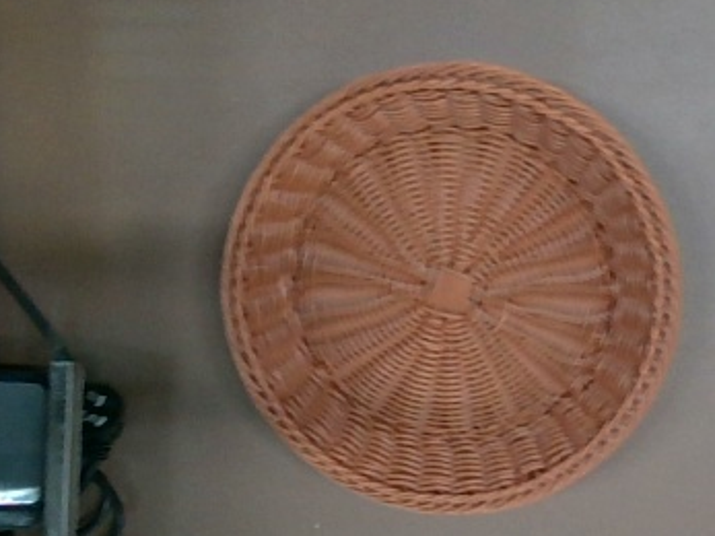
The spot at (431, 1) is how far from the camera (centimetres)?
Answer:
53.5 cm
How much distance separates the camera from the spot at (151, 281) (centimetres)?
Answer:
59.6 cm
Can you tell how far the spot at (373, 236) is from the camera (centimetres)?
Answer:
55.2 cm
